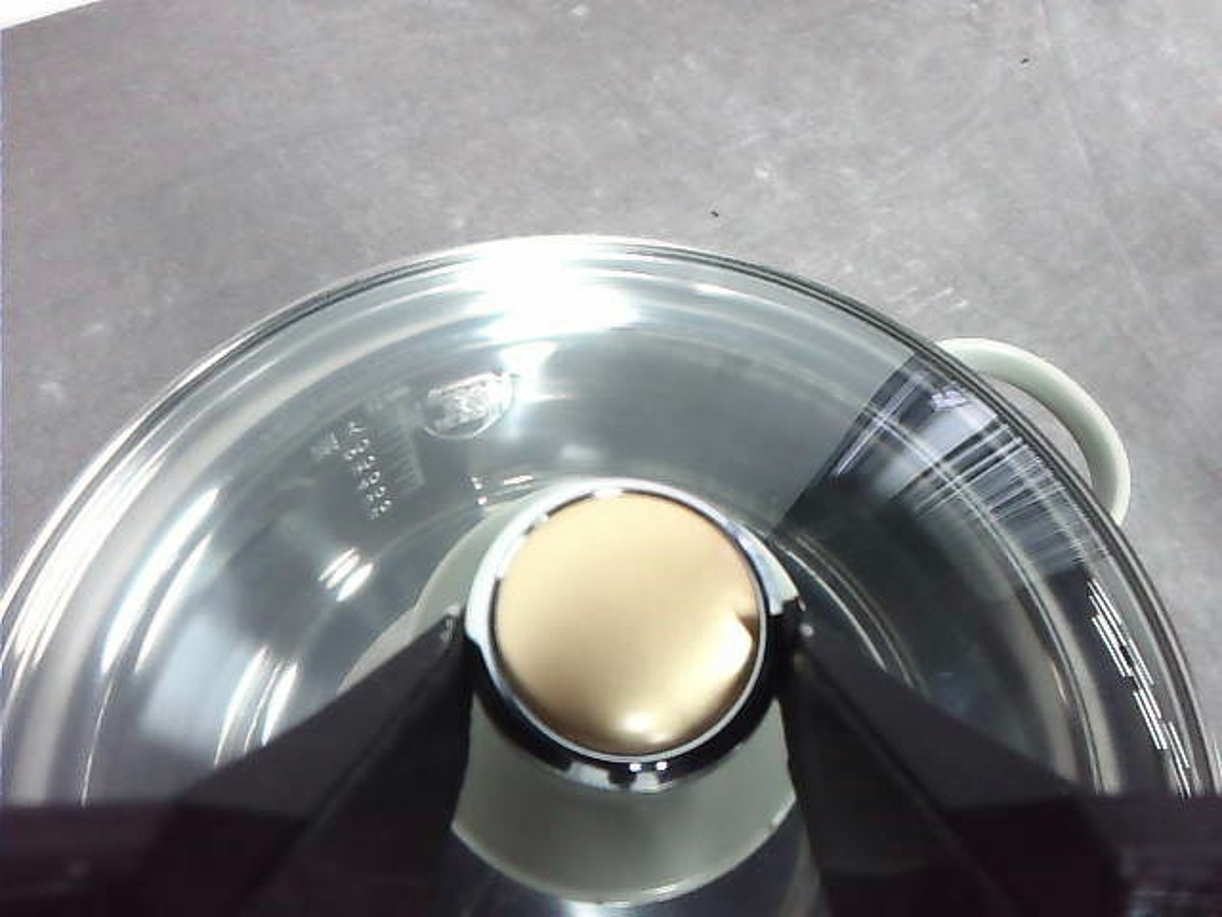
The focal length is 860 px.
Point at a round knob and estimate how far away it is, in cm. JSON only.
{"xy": [625, 606], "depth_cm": 11.6}
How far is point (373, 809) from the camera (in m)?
0.087
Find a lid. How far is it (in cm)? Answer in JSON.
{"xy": [264, 526], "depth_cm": 20.1}
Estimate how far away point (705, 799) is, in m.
0.127
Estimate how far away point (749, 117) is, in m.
0.468
